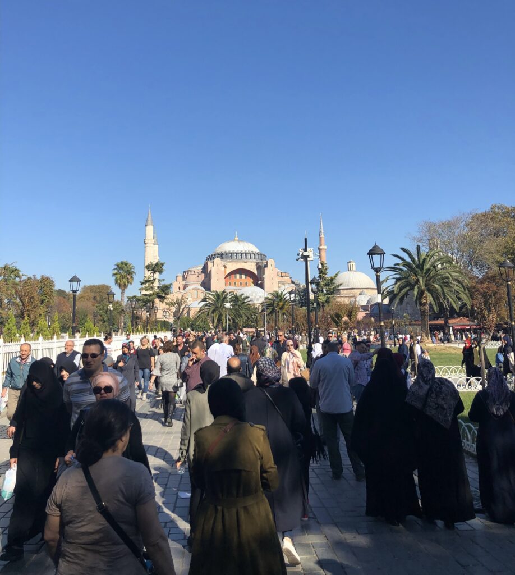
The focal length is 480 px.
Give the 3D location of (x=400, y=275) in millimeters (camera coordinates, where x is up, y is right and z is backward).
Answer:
(724, 9021, -30328)

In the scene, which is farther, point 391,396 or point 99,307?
point 99,307

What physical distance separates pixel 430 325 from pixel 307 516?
51.7 m

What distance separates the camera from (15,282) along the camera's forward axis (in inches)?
1385

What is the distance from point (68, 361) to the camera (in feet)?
21.5

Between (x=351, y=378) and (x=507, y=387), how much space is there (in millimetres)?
1943

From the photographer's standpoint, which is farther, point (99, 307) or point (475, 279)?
point (99, 307)

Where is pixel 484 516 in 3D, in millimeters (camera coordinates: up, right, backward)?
(-2183, 2172, -4602)

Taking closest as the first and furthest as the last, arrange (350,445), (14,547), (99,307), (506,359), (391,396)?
(14,547) → (391,396) → (350,445) → (506,359) → (99,307)

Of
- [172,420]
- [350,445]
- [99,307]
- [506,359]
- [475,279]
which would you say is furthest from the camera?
[99,307]

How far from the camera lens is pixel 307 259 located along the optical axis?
16.3m

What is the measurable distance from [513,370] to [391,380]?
33.1ft

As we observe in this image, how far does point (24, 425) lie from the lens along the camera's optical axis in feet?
13.3

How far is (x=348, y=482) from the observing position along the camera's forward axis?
5820mm

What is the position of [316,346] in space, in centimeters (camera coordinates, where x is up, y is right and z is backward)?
(-171, 173, -1409)

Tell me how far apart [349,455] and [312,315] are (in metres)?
38.9

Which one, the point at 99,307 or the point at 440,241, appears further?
the point at 99,307

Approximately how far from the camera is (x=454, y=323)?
47688 millimetres

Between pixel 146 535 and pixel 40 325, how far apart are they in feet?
67.0

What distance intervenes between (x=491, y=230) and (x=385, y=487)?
149ft

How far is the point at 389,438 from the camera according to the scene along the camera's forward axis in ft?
14.6

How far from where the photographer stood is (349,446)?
5.99 meters

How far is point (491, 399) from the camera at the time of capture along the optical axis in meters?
4.54
